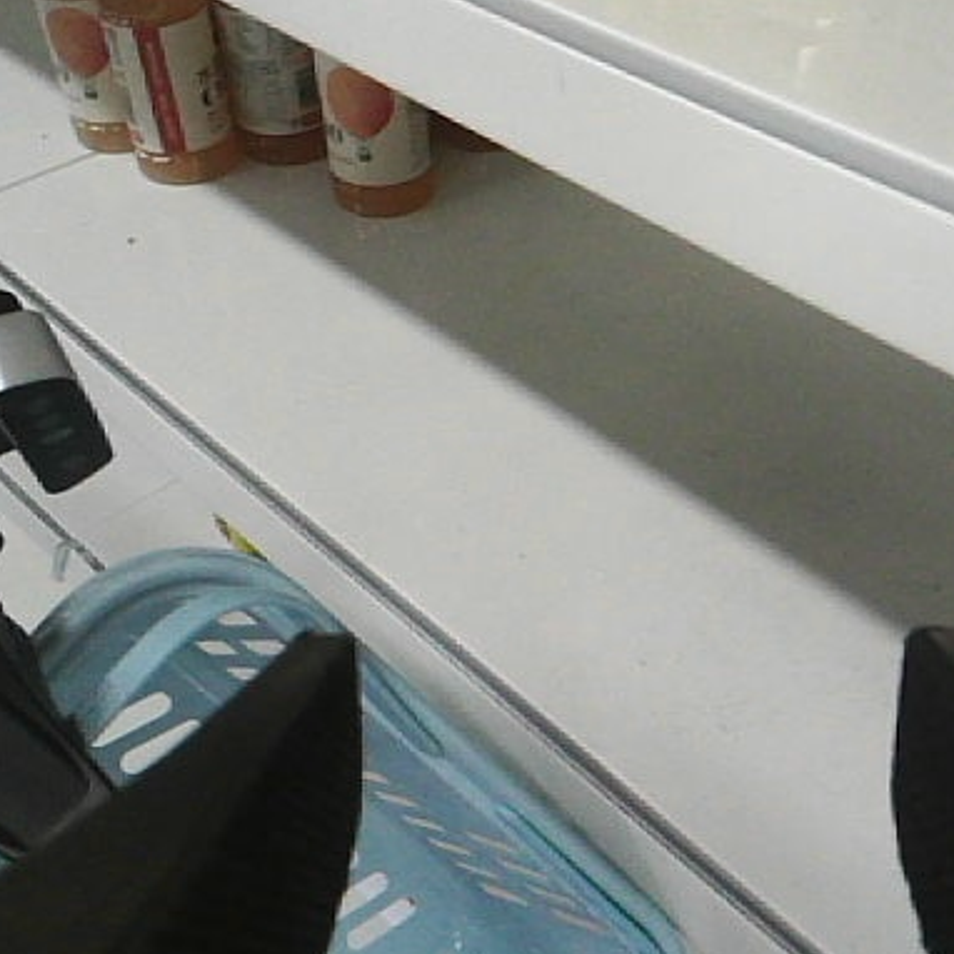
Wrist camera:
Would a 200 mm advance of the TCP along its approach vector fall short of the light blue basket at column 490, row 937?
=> yes
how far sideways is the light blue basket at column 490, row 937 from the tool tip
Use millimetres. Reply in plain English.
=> 54 mm to the left, more or less.
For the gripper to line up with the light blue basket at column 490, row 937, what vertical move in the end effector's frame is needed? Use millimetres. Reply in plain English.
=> You need 315 mm down.
